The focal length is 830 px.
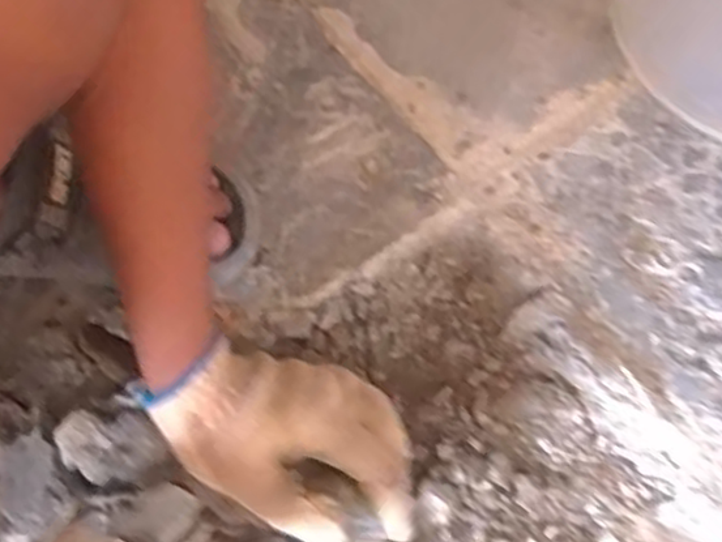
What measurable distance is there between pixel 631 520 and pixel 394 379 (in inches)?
7.30

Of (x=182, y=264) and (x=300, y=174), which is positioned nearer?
(x=182, y=264)

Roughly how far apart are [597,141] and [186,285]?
0.350 m

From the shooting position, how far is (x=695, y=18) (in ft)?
2.051

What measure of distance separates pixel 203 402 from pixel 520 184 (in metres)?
0.294

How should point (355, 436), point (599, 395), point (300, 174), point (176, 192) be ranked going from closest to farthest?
1. point (176, 192)
2. point (355, 436)
3. point (599, 395)
4. point (300, 174)

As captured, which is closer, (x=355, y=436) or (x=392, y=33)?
(x=355, y=436)

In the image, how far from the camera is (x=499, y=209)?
615 millimetres

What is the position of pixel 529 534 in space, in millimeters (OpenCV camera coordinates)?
(114, 178, 562)

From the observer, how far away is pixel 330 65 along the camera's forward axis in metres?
0.666

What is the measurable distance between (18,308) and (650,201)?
1.528 ft

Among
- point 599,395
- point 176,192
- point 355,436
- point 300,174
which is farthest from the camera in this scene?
point 300,174

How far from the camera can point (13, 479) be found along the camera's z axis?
0.509m

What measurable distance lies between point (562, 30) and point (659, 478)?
13.96 inches

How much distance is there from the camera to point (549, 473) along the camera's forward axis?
1.875ft

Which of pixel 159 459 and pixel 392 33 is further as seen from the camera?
pixel 392 33

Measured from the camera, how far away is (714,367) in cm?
57.1

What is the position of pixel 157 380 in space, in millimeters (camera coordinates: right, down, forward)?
(-119, 64, 482)

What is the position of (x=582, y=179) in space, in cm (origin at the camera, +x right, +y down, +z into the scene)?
(16.7, -6.9, 62.5)

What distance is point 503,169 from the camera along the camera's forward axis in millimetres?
630

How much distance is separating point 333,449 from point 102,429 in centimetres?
14.9

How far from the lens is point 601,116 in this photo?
648 mm

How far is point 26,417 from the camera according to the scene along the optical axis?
53.0 centimetres
